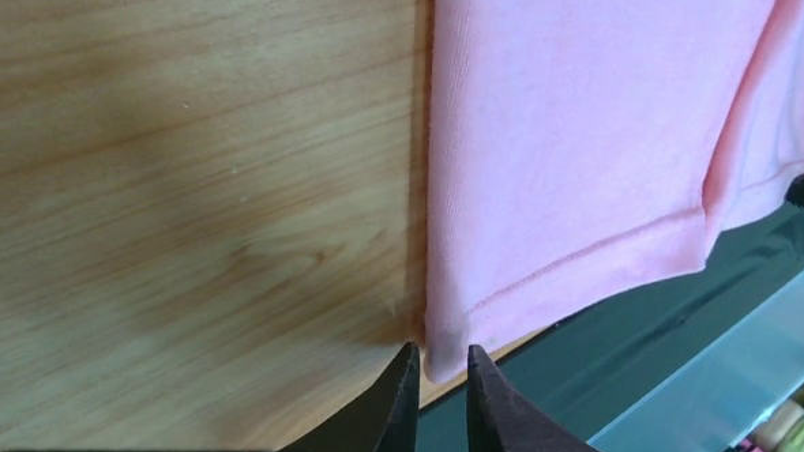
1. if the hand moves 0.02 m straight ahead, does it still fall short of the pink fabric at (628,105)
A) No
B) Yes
B)
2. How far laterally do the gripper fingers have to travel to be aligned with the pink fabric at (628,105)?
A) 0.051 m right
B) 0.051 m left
A)
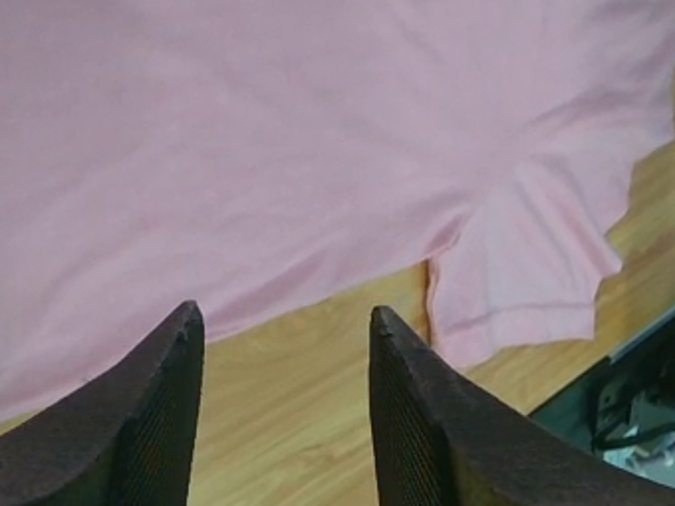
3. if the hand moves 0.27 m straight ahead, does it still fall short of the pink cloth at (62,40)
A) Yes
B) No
B)
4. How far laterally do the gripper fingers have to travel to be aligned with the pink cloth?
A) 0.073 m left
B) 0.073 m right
A)
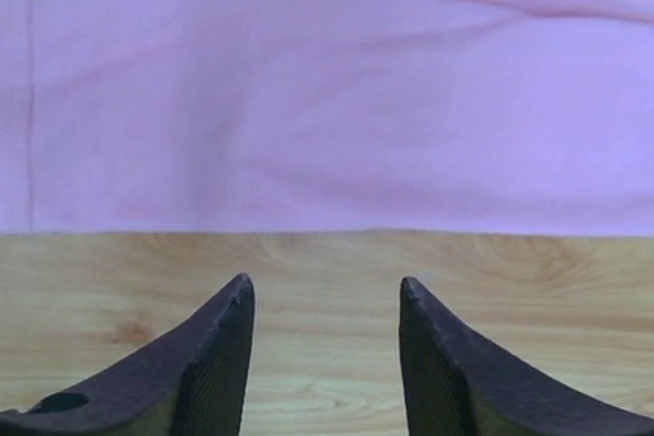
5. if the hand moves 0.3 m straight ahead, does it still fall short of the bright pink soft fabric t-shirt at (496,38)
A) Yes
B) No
B)
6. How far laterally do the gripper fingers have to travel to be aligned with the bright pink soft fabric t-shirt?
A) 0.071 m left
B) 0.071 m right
B)
